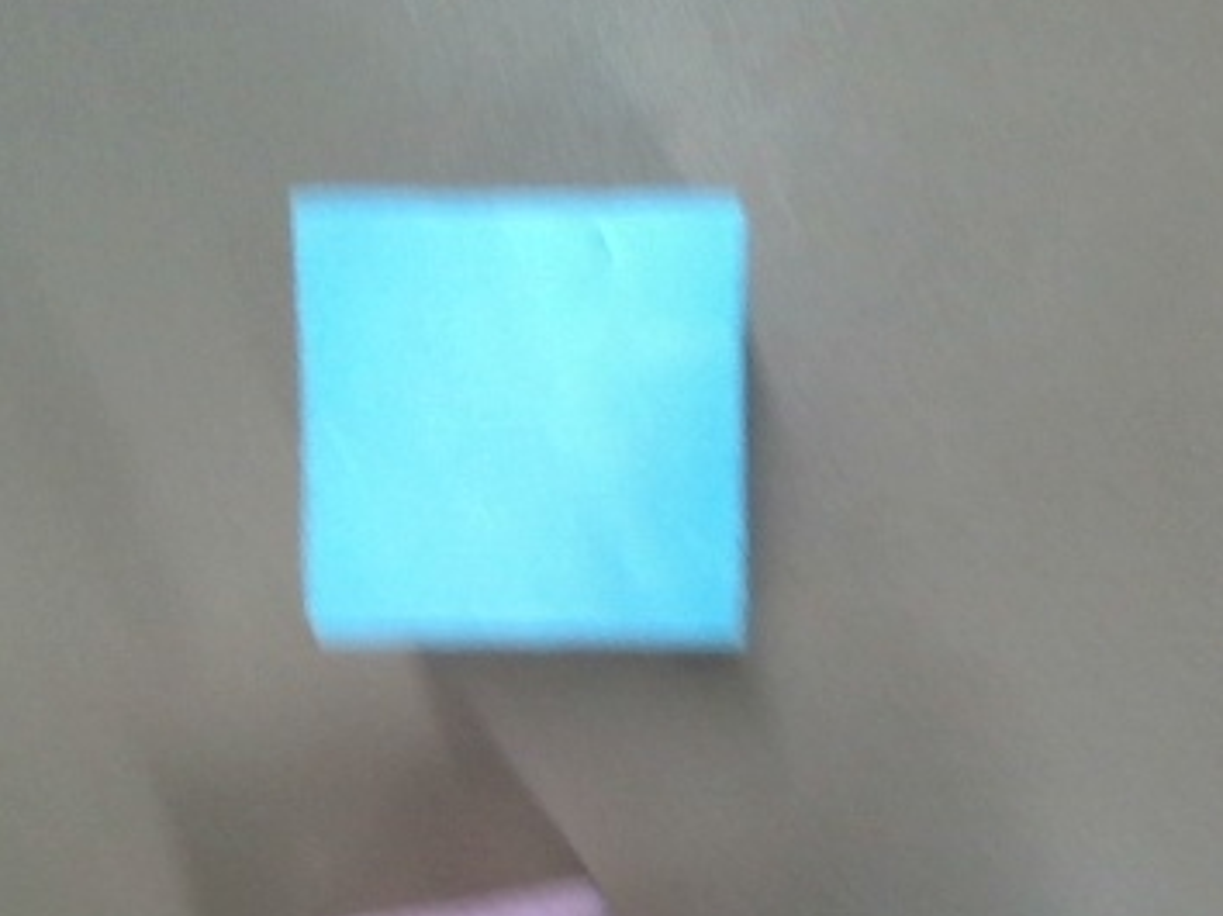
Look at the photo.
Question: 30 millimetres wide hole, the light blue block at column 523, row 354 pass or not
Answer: No.

